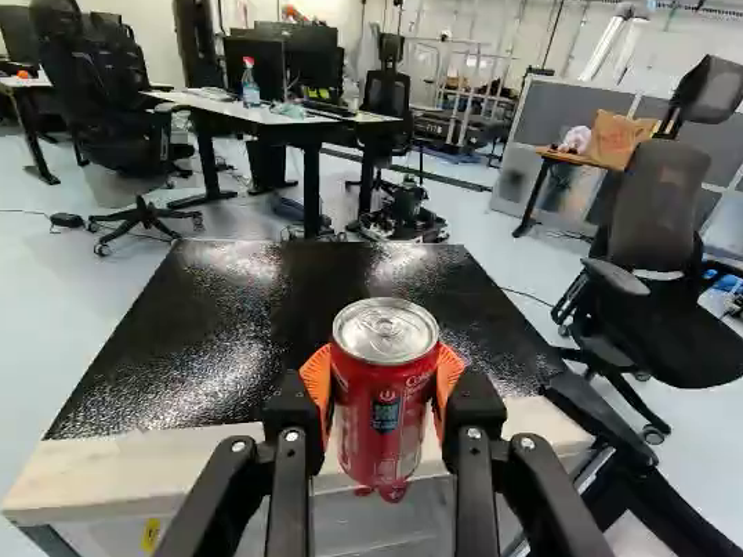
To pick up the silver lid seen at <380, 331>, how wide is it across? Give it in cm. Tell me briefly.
The silver lid seen at <380, 331> has a width of 5 centimetres.
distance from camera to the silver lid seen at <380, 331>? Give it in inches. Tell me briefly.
Along the camera's viewing axis, the silver lid seen at <380, 331> is 7 inches out.
